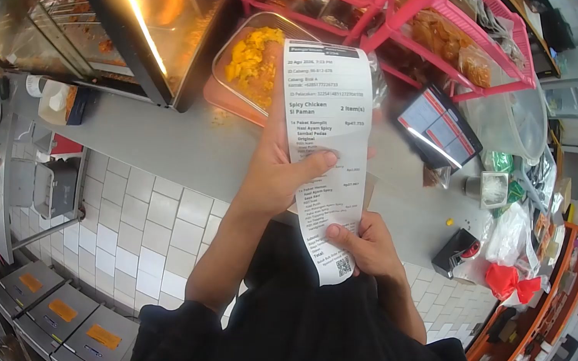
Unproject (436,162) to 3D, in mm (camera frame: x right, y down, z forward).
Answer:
(406, -53, 563)

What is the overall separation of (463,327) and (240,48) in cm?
351.9

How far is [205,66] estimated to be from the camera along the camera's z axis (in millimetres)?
435

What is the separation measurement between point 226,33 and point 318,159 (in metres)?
0.44

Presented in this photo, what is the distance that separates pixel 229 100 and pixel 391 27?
0.38 metres

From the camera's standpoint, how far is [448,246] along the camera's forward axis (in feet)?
2.07

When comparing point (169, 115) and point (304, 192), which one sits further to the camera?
point (169, 115)

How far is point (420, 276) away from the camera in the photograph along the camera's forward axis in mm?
1707

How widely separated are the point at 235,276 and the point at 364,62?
0.29m

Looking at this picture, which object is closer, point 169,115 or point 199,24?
point 199,24

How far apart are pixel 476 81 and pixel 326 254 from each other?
491mm

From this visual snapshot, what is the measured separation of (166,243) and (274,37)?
1421 millimetres

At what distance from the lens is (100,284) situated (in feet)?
4.35

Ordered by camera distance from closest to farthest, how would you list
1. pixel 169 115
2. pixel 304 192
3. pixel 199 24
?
pixel 304 192 < pixel 199 24 < pixel 169 115

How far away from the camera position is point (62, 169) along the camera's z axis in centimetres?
95.3

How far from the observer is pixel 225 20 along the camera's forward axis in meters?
0.44

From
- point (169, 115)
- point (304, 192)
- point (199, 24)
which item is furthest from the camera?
point (169, 115)

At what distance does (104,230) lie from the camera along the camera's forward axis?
4.322ft

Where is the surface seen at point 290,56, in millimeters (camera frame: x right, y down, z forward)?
(3, -113, 196)

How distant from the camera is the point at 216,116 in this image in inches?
20.46

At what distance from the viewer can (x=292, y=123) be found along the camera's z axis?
0.717 ft

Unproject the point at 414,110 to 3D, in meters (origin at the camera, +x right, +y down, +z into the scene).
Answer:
(0.311, -0.175, 0.511)
